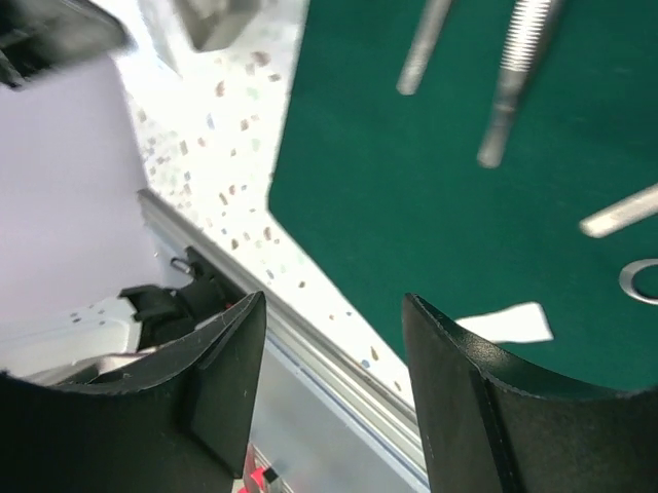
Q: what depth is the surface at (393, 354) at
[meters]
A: 0.388m
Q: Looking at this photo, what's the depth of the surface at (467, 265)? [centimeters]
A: 27.8cm
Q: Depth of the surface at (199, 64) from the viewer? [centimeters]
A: 42.9cm
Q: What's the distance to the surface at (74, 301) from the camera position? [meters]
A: 0.788m
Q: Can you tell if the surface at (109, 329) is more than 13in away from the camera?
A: yes
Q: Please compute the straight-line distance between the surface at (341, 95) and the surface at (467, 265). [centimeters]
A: 15.4cm
